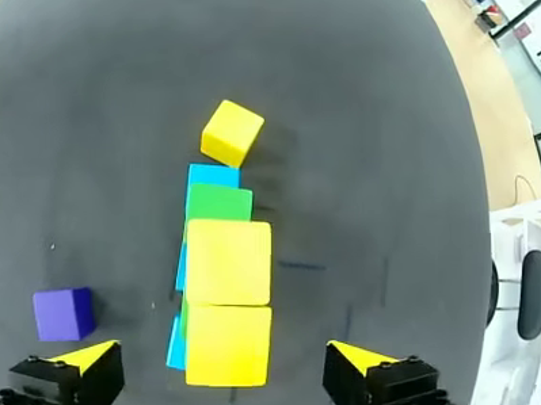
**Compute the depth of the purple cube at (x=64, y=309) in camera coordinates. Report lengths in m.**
roughly 0.142 meters

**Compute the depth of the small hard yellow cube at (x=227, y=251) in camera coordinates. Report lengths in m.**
roughly 0.101 meters

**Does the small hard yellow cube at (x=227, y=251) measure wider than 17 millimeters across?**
yes

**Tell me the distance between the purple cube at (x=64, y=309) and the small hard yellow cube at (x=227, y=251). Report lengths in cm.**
roughly 11.0 centimeters

